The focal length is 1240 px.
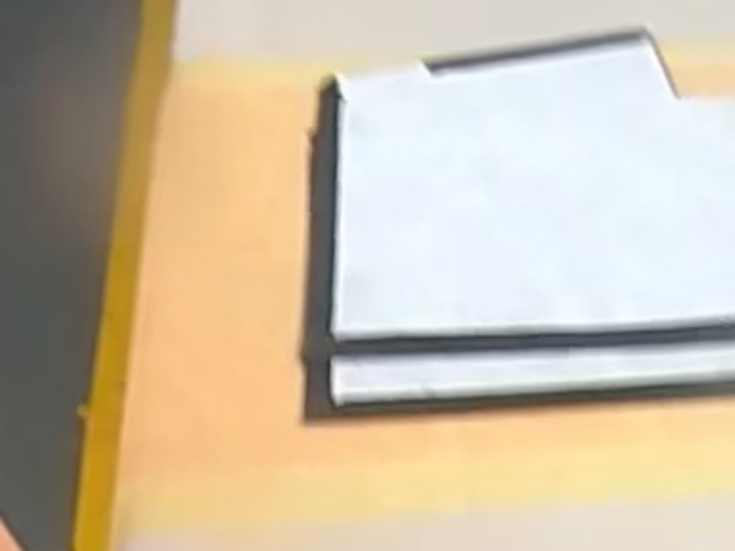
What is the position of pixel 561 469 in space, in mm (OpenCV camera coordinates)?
(54, 54, 342)

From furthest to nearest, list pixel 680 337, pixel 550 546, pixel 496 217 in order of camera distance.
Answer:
pixel 496 217
pixel 680 337
pixel 550 546

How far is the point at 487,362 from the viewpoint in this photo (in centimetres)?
36.7

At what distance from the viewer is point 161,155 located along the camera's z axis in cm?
44.5

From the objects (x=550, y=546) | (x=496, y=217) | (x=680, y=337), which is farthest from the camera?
(x=496, y=217)

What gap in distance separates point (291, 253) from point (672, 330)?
0.405ft

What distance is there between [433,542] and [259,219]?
13.4 cm

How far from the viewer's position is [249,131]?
0.44 m

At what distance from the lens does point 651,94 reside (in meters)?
0.43

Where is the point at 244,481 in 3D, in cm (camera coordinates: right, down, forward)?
(-3.5, 5.8, 35.0)

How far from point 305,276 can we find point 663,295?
0.11m

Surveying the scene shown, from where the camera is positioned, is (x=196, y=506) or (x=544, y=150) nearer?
(x=196, y=506)

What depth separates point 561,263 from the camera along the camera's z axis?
387 mm

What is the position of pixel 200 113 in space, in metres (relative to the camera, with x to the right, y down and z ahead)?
(-0.059, -0.057, 0.450)

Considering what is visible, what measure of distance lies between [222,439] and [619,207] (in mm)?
148

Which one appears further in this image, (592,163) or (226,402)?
(592,163)

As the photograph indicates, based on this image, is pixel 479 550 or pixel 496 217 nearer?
pixel 479 550

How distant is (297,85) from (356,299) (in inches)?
3.96

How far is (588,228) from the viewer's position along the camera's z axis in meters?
0.40

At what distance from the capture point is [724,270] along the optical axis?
0.38 m

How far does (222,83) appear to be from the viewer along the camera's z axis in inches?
18.04

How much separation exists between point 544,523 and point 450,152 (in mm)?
147

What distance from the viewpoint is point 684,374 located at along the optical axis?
1.181 feet
